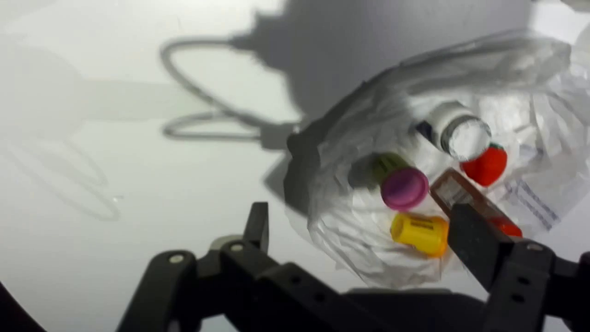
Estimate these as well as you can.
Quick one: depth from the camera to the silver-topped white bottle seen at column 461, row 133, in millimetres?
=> 301 millimetres
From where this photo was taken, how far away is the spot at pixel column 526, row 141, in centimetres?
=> 38.8 centimetres
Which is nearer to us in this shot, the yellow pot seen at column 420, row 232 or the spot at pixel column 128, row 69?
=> the spot at pixel column 128, row 69
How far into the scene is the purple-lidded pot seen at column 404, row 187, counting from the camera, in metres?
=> 0.357 metres
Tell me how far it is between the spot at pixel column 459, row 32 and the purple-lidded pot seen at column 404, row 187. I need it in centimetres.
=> 16.4 centimetres
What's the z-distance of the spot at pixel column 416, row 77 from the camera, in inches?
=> 13.4 inches
